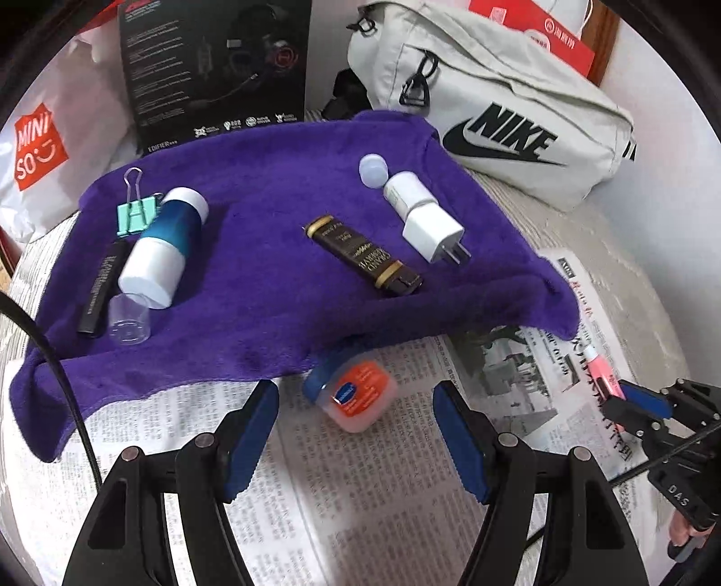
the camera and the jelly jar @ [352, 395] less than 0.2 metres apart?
yes
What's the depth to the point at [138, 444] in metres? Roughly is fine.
Approximately 0.10 metres.
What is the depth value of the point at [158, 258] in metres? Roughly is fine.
Roughly 0.12 metres from the viewpoint.
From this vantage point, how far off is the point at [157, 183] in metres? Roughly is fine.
I'd estimate 0.19 metres.
